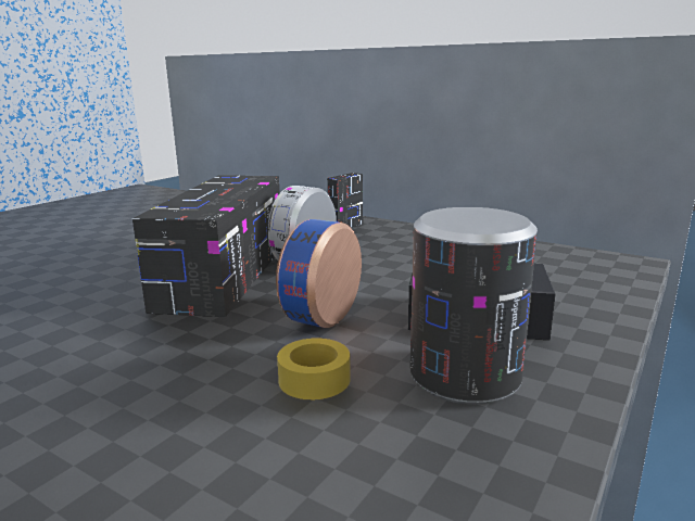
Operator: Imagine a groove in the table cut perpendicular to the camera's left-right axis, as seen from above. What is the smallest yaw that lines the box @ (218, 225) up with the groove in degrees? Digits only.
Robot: 8
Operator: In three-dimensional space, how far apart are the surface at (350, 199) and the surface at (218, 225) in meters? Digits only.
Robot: 0.299
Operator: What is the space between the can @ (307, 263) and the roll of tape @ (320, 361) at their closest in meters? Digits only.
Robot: 0.029
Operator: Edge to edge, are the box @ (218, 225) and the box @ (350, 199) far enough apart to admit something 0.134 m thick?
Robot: no
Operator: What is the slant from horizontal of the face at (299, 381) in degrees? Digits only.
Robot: 90
